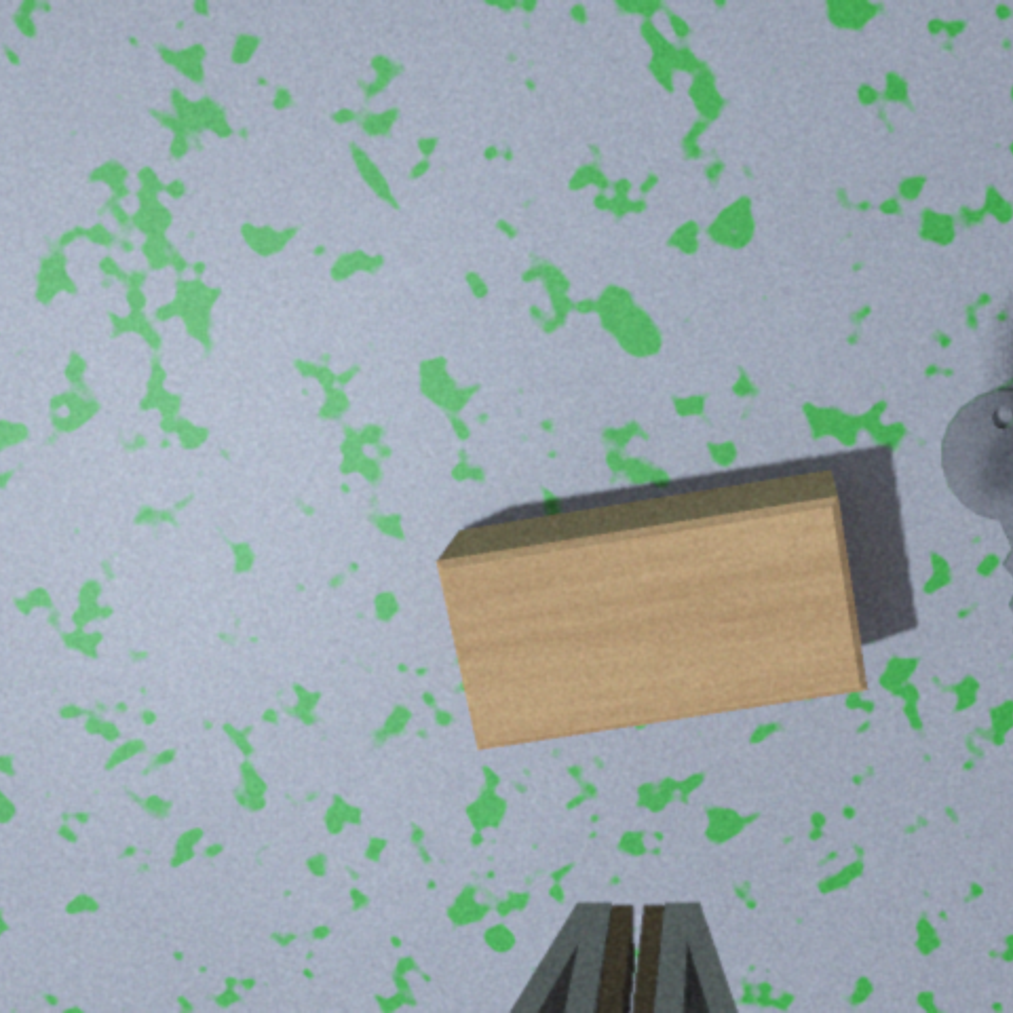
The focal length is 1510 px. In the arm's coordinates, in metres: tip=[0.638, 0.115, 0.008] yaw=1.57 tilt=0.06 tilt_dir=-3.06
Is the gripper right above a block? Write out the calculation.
Block: at (653, 610)
Going straight down, the gripper lands at: (679, 636)
Gap right in the image ~ -0.005 m
Gap up in the image ~ 0.005 m
Image right, in the arm's axes = (cos(yaw), sin(yaw)) = (cos(1.57), sin(1.57)) = (0.001, 1.000)
Image up, in the arm's axes = (-sin(yaw), cos(yaw)) = (-1.000, 0.001)
Move = gap right * image right + gap up * image up = -0.005 * (0.001, 1.000) + 0.005 * (-1.000, 0.001) = (-0.005, -0.005) m
Target = tip + move = (0.638, 0.115) + (-0.005, -0.005) = (0.633, 0.110) m
Distance to move = sqrt((-0.005)**2 + (-0.005)**2) = 0.007 m
Lined up (within 0.02 m)? 0.007 < 0.02, so yes
